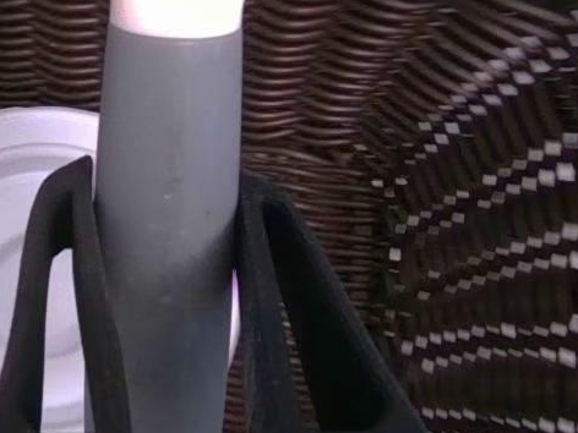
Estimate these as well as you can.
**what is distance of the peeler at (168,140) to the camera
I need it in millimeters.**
106

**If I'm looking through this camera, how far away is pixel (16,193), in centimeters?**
20.9

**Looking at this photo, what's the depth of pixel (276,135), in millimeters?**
273

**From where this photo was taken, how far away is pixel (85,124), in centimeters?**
22.0

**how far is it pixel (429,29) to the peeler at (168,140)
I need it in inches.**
5.4

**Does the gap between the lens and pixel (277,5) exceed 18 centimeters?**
Yes.

